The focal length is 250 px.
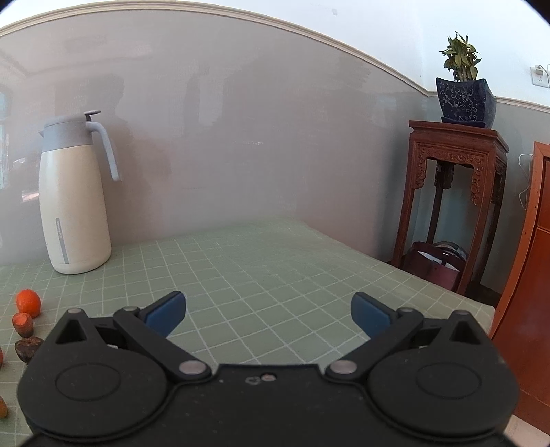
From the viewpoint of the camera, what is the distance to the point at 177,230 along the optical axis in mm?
536

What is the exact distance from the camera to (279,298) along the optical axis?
1.070 feet

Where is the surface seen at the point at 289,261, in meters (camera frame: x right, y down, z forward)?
(0.035, 0.048, 0.433)

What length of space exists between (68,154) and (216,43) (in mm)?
396

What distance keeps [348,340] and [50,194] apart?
18.26 inches

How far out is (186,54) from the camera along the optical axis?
0.428m

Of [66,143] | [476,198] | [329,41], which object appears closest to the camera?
[66,143]

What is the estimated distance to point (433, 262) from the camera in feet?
2.186

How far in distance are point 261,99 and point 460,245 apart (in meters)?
0.960

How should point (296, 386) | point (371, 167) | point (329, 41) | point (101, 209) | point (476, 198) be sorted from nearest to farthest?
point (296, 386), point (101, 209), point (476, 198), point (329, 41), point (371, 167)

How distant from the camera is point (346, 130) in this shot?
2.321ft

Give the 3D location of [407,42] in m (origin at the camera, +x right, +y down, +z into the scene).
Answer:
(0.619, -0.853, 0.776)

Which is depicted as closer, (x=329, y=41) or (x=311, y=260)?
(x=311, y=260)

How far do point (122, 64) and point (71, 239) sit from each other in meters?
0.355

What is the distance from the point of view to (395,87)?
78.4 centimetres

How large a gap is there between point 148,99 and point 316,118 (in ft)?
1.417

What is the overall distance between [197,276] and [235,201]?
264mm

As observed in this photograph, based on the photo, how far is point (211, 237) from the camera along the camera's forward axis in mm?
522

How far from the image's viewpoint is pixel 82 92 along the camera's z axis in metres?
0.345

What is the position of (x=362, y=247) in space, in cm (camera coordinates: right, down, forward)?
(33.8, 5.0, 89.0)

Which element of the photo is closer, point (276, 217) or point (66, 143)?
point (66, 143)

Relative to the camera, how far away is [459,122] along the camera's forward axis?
57.7 cm

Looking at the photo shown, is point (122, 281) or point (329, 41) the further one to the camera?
point (329, 41)
